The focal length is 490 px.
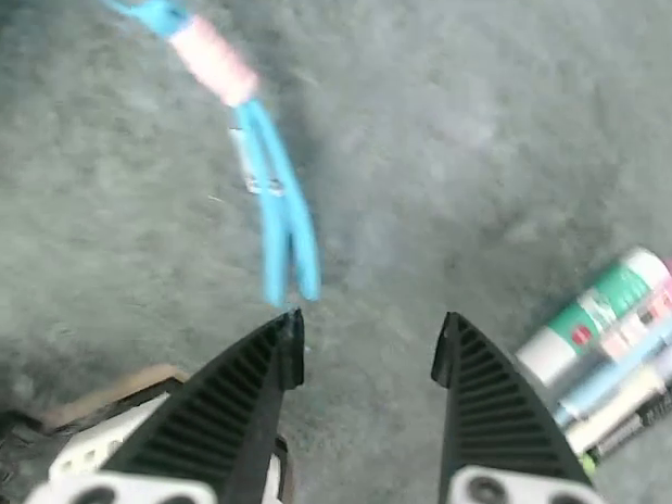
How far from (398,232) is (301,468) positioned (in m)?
0.128

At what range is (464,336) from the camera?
0.121m

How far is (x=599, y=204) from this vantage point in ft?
0.777

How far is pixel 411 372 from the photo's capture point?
0.244 metres

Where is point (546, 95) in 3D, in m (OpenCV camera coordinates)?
(0.098, -0.073, 0.226)

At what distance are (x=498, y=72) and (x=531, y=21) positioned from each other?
0.087ft

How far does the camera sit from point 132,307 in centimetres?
22.7

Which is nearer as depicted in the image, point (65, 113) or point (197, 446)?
point (197, 446)

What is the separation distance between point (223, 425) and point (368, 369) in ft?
0.508

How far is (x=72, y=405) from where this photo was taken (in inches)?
9.16

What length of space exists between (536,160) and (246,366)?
0.591 feet

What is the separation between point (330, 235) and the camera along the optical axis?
22.9cm

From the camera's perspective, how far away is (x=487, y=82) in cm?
22.3

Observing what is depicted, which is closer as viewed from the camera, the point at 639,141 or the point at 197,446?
the point at 197,446

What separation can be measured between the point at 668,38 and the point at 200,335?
0.859 feet

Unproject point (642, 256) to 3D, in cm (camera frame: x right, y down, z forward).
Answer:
(14.8, 0.2, 23.4)

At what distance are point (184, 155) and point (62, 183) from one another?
53 millimetres

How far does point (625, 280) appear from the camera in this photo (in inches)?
9.05

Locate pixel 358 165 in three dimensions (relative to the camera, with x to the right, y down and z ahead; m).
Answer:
(0.011, -0.040, 0.224)

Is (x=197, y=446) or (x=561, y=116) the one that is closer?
(x=197, y=446)

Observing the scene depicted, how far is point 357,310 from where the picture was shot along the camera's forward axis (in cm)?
23.6
